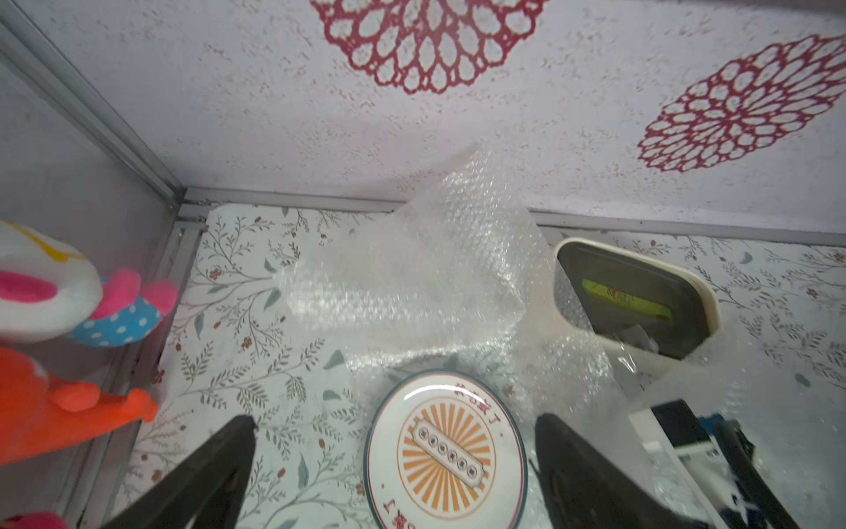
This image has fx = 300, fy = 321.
In the gripper frame, the vertical correction needed to align with the plate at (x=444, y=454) is 24.7 cm down.
Only counting the approach direction, the plate is forward of the fingertip plane by 14.5 cm.
Relative to the end effector, the plate falls on the right.
